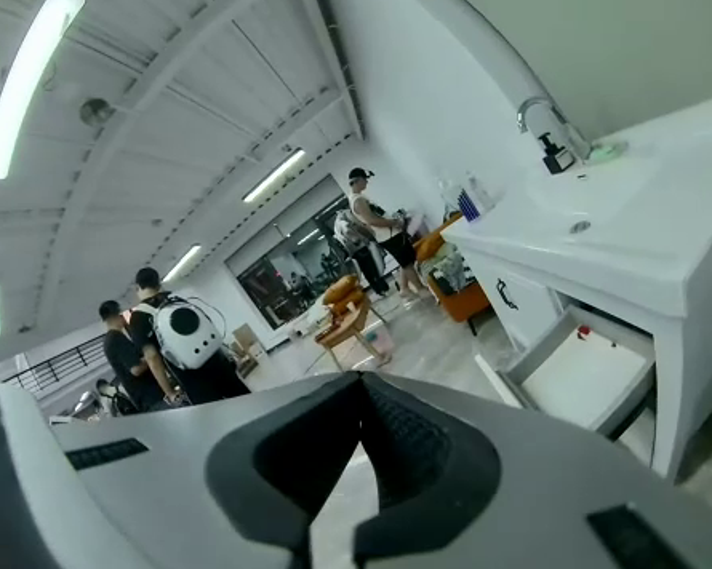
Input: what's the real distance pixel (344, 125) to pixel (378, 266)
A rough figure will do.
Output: 2.4 meters.
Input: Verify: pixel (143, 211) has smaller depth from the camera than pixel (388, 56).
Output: No.
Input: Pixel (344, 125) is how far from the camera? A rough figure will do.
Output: 3.4 meters.
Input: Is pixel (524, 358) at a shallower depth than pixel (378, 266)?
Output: Yes.
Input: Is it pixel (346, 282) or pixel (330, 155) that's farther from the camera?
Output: Pixel (330, 155).
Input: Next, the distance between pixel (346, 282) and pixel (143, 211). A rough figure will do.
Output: 2.5 meters.
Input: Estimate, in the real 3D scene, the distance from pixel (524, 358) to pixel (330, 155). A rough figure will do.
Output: 4.1 meters.
